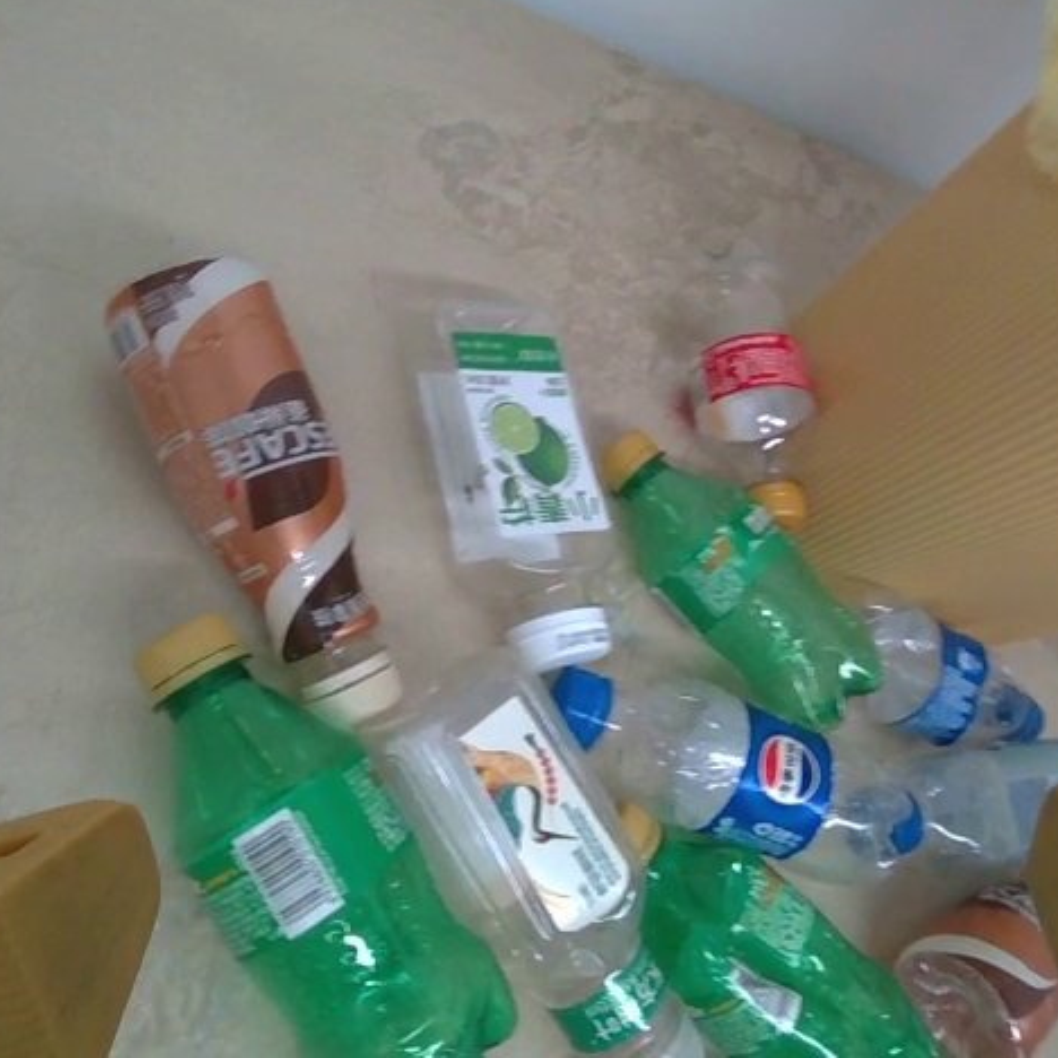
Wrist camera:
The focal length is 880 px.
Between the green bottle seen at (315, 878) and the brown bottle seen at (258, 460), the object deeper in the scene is the brown bottle.
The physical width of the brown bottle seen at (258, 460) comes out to 5.4 cm.
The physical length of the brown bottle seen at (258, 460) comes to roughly 16.0 cm.
